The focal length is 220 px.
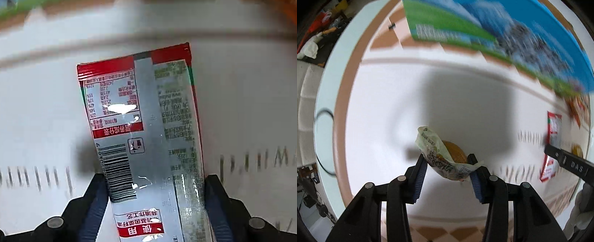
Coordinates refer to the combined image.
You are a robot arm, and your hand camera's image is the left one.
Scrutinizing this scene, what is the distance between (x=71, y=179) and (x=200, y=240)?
3.37 inches

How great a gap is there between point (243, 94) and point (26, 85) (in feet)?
0.424

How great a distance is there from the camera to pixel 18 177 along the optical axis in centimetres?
12.6

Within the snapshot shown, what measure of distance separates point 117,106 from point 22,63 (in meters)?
0.072

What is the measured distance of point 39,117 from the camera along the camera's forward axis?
0.403 feet

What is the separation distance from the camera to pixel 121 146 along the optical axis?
0.110 meters

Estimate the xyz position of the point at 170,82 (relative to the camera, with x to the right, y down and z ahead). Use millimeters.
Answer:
(10, -19, 107)

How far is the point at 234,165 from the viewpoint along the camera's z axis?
120 mm

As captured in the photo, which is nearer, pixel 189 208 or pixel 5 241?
pixel 5 241

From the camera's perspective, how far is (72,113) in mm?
122

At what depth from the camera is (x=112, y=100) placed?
0.354ft

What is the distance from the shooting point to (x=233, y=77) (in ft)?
0.385

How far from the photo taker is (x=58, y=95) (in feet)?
0.399

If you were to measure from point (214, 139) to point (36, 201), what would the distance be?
0.389 feet

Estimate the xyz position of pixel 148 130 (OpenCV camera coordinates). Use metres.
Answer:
(0.000, 0.005, 0.109)

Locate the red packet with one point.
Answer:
(146, 148)

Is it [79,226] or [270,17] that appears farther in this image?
[270,17]

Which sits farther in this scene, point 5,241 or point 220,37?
point 220,37
